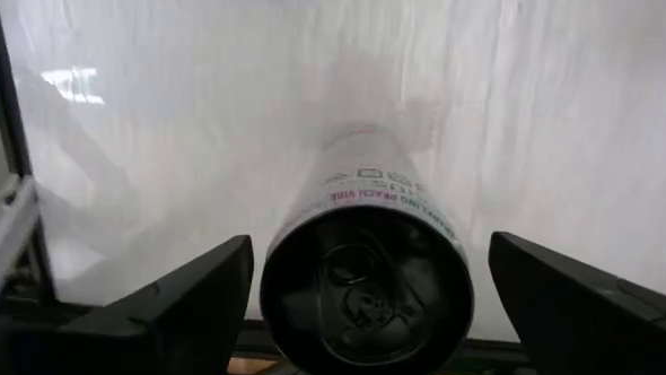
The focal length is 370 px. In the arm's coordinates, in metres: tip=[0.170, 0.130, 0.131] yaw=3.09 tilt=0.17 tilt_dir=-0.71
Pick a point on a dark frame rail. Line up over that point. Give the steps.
Dark frame rail: at (0, 98)
Going straight down, the gripper lands at: (372, 255)
Error right in the image: about -0.255 m
Error up in the image: about 0.043 m
Image right, in the arm's axes = (cos(yaw), sin(yaw)) = (cos(3.09), sin(3.09)) = (-0.999, 0.052)
Image up, in the arm's axes = (-sin(yaw), cos(yaw)) = (-0.052, -0.999)
Move = error right * image right + error up * image up = -0.255 * (-0.999, 0.052) + 0.043 * (-0.052, -0.999) = (0.253, -0.056) m
Goal = tip + move = (0.170, 0.130) + (0.253, -0.056) = (0.423, 0.074) m
Length of the move = sqrt(0.253^2 + (-0.056)^2) = 0.259 m
Lined up before the move (within 0.02 m)? 0.259 >= 0.02, so no
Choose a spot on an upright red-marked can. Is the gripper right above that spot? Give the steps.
Upright red-marked can: at (365, 272)
Going straight down, the gripper lands at: (372, 255)
Error right in the image: about -0.002 m
Error up in the image: about 0.002 m
Image right, in the arm's axes = (cos(yaw), sin(yaw)) = (cos(3.09), sin(3.09)) = (-0.999, 0.052)
Image up, in the arm's axes = (-sin(yaw), cos(yaw)) = (-0.052, -0.999)
Move = error right * image right + error up * image up = -0.002 * (-0.999, 0.052) + 0.002 * (-0.052, -0.999) = (0.002, -0.002) m
Goal = tip + move = (0.170, 0.130) + (0.002, -0.002) = (0.172, 0.128) m
Length of the move = sqrt(0.002^2 + (-0.002)^2) = 0.003 m
Lined up (within 0.02 m)? 0.003 < 0.02, so yes
